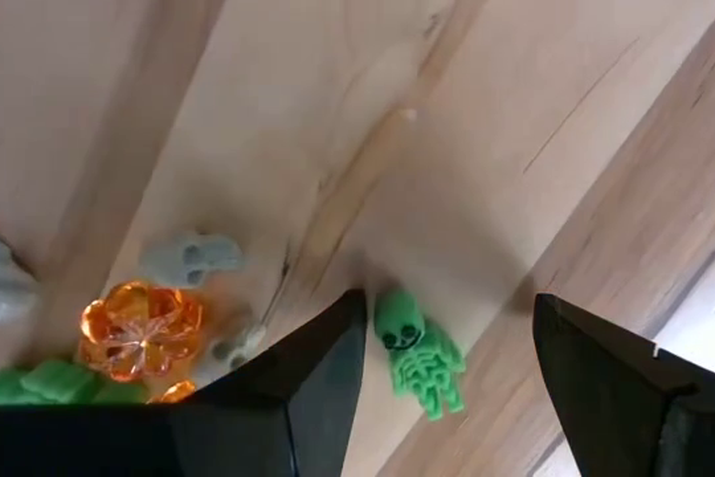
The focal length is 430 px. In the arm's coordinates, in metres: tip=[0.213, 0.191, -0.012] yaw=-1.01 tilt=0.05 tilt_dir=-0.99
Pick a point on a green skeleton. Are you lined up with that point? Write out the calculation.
Green skeleton: pixel (425, 357)
Going straight down, the gripper lands at: (455, 310)
Error right in the picture ≈ -0.008 m
Error up in the picture ≈ -0.005 m
Picture right, in the arm's axes = (cos(yaw), sin(yaw)) = (cos(-1.01), sin(-1.01)) = (0.532, -0.847)
Picture up, in the arm's axes = (-sin(yaw), cos(yaw)) = (0.847, 0.532)
Move = error right * picture right + error up * picture up = -0.008 * (0.532, -0.847) + (-0.005) * (0.847, 0.532) = (-0.008, 0.004) m
New position = tip + move = (0.213, 0.191) + (-0.008, 0.004) = (0.205, 0.195) m
Distance to move = sqrt((-0.008)^2 + 0.004^2) = 0.009 m
Lined up (within 0.02 m)? 0.009 < 0.02, so yes
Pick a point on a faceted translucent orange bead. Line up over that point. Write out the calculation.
Faceted translucent orange bead: pixel (139, 325)
Going straight down, the gripper lands at: (455, 310)
Error right in the picture ≈ -0.071 m
Error up in the picture ≈ 0.006 m, after correcting for the viewing angle (in raw pixels, the point is below the landing spot)
Picture right, in the arm's axes = (cos(yaw), sin(yaw)) = (cos(-1.01), sin(-1.01)) = (0.532, -0.847)
Picture up, in the arm's axes = (-sin(yaw), cos(yaw)) = (0.847, 0.532)
Move = error right * picture right + error up * picture up = -0.071 * (0.532, -0.847) + 0.006 * (0.847, 0.532) = (-0.033, 0.063) m
New position = tip + move = (0.213, 0.191) + (-0.033, 0.063) = (0.180, 0.254) m
Distance to move = sqrt((-0.033)^2 + 0.063^2) = 0.071 m
Already lined up (within 0.02 m)? 0.071 >= 0.02, so no
